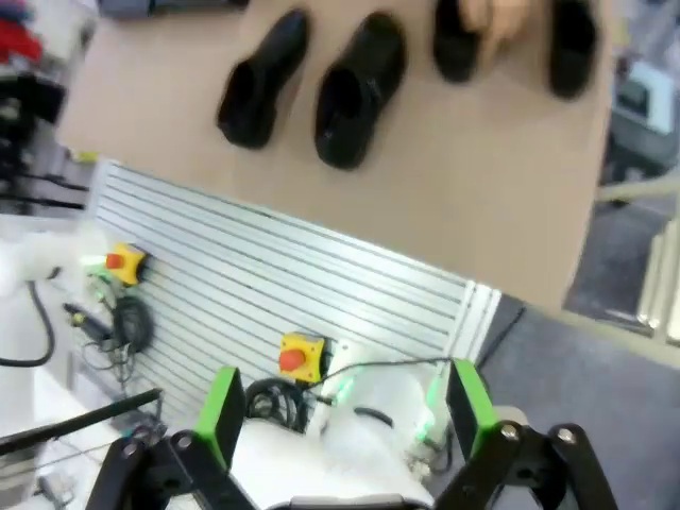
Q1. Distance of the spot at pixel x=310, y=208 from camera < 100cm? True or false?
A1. true

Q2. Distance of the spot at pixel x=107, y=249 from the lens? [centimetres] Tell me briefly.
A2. 87.2cm.

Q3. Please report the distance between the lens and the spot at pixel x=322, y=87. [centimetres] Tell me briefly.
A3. Depth: 48.5cm.

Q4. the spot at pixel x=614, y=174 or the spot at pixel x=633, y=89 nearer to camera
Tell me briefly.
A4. The spot at pixel x=633, y=89, it seems.

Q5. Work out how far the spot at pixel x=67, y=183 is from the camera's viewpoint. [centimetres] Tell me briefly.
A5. Approximately 203.1cm.

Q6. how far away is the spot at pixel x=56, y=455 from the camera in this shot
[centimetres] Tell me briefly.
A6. 82.1cm or so.

